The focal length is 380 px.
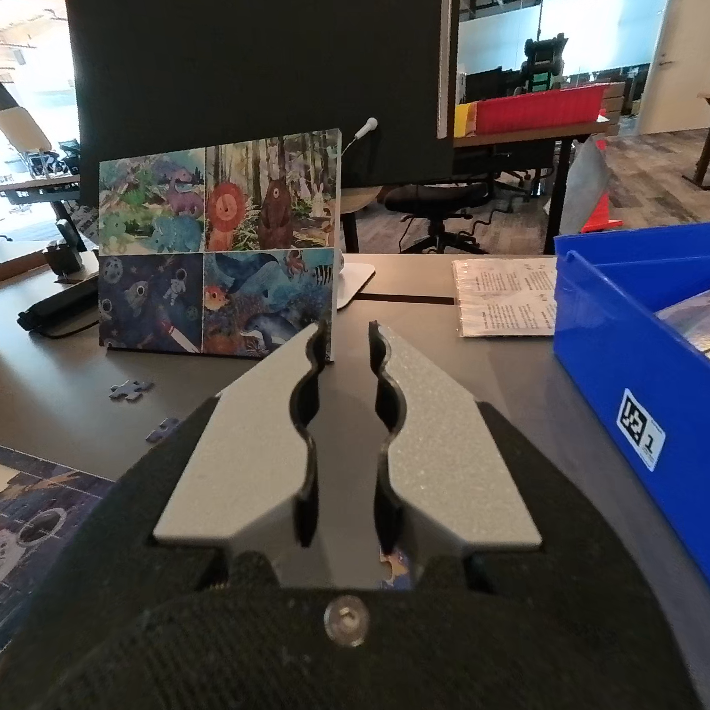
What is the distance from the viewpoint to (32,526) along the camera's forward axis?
251 millimetres

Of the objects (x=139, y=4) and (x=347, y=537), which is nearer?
(x=347, y=537)

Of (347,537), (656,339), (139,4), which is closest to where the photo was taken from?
(656,339)

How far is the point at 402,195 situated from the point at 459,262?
170.4 centimetres

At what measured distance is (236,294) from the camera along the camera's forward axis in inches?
15.67

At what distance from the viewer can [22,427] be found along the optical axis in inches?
13.59

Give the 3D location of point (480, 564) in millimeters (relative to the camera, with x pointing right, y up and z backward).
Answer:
(20, -34, -61)

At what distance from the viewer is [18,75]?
4635 millimetres

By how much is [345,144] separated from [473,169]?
1.584 metres

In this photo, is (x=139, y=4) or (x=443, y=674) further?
(x=139, y=4)

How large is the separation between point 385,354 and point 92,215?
342.8cm

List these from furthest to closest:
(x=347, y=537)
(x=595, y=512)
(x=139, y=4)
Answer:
(x=139, y=4) > (x=347, y=537) > (x=595, y=512)

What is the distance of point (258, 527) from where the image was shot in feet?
0.213

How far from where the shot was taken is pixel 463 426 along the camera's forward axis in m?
0.086

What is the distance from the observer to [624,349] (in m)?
0.224

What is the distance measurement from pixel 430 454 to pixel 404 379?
0.087 ft

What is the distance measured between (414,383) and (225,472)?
0.168ft

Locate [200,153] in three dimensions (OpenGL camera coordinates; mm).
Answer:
(-164, 213, -403)

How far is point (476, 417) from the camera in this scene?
0.089m

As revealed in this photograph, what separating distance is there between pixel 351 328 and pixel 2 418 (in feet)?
1.163

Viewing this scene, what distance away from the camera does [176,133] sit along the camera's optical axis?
42.6 cm

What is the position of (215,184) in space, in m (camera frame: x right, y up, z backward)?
(-0.147, 0.180, -0.400)

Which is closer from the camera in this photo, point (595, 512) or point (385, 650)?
point (385, 650)
